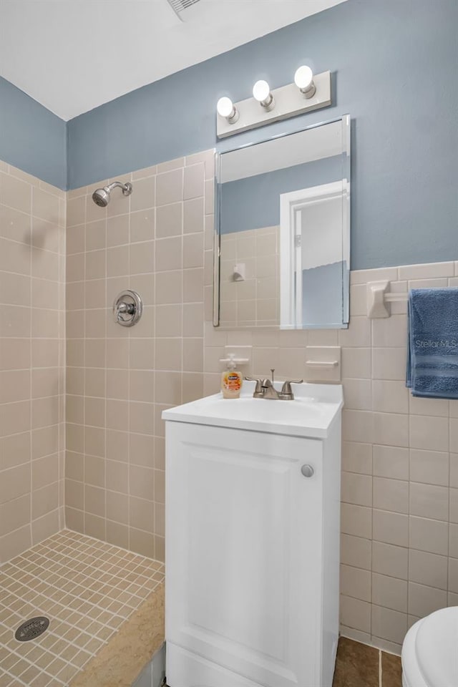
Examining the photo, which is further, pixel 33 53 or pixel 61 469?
pixel 61 469

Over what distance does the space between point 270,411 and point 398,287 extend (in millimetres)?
649

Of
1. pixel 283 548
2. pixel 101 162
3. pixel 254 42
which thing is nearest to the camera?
pixel 283 548

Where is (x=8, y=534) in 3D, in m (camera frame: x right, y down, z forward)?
(-1.07, 0.92, 1.71)

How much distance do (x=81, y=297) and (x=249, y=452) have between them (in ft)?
4.58

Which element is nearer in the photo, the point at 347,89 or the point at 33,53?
the point at 347,89

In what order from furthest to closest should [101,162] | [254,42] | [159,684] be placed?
[101,162] > [254,42] > [159,684]

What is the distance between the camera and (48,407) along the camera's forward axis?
75.7 inches

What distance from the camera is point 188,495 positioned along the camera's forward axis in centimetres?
111

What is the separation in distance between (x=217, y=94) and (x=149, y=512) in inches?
78.1

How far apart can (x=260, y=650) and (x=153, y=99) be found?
2276 mm

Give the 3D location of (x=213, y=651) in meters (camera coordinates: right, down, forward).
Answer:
(-0.05, 0.94, 1.08)

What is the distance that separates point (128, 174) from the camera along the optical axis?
1.81 meters

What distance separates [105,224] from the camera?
187 centimetres

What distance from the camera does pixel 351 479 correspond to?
1323 millimetres

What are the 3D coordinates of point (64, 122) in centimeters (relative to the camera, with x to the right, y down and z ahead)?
(-94, -127, 202)

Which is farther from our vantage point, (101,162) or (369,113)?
(101,162)

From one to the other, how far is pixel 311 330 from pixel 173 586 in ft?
3.32

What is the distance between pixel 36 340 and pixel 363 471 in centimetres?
168

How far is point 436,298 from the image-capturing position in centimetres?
115

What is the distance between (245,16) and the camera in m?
1.40

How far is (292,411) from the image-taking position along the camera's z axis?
1.33 m

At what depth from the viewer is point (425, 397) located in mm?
1165
